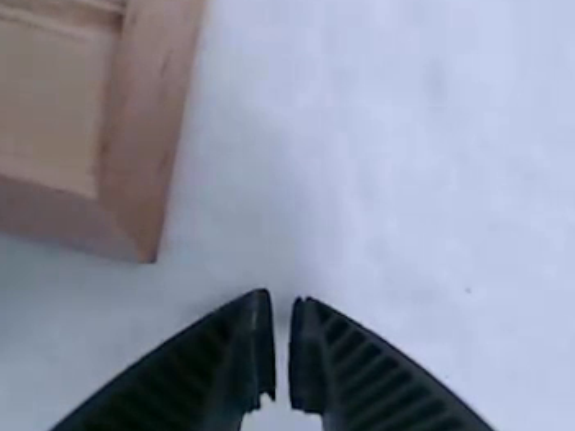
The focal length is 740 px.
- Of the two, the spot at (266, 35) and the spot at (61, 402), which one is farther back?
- The spot at (61, 402) sits farther back.
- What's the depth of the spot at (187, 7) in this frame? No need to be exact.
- The spot at (187, 7) sits about 0.11 m away.
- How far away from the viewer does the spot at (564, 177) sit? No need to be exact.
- The spot at (564, 177) sits about 0.12 m away.
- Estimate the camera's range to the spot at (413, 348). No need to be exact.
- It's roughly 0.13 m from the lens.
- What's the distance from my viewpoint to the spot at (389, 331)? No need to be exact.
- Somewhere near 0.13 m.
